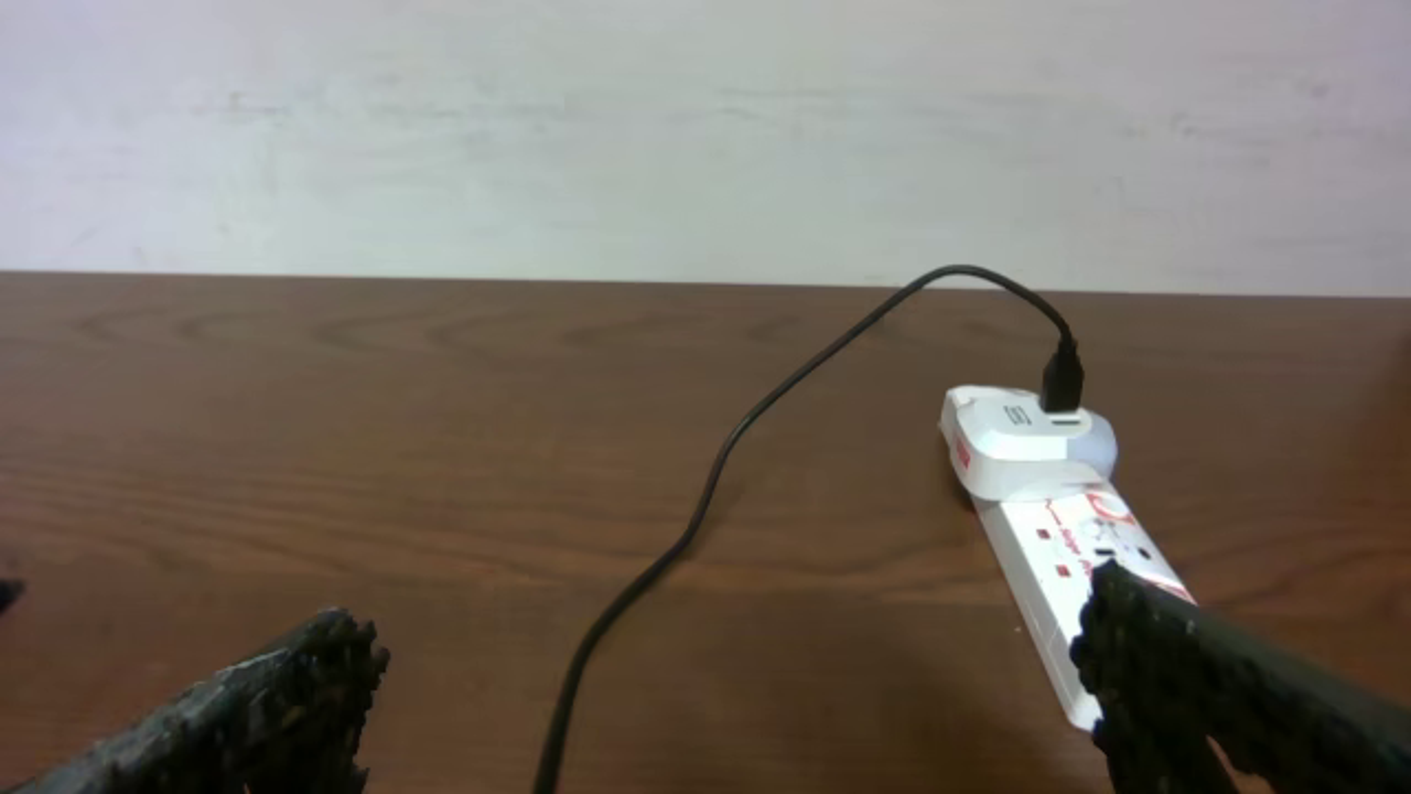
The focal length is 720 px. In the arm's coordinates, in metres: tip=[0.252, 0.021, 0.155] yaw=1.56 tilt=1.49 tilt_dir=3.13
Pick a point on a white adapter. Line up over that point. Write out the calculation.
White adapter: at (1030, 455)
Where the gripper would land: below the picture
Gap right in the picture: about 0.148 m
Gap up in the picture: about 0.199 m
Picture right, in the arm's axes = (cos(yaw), sin(yaw)) = (cos(1.56), sin(1.56)) = (0.011, 1.000)
Picture up, in the arm's axes = (-sin(yaw), cos(yaw)) = (-1.000, 0.011)
Move = gap right * picture right + gap up * picture up = 0.148 * (0.011, 1.000) + 0.199 * (-1.000, 0.011) = (-0.197, 0.150) m
New position = tip + move = (0.252, 0.021) + (-0.197, 0.150) = (0.055, 0.171) m
Length of the move = sqrt((-0.197)^2 + 0.150^2) = 0.248 m
Already lined up (within 0.02 m)? 0.248 >= 0.02, so no
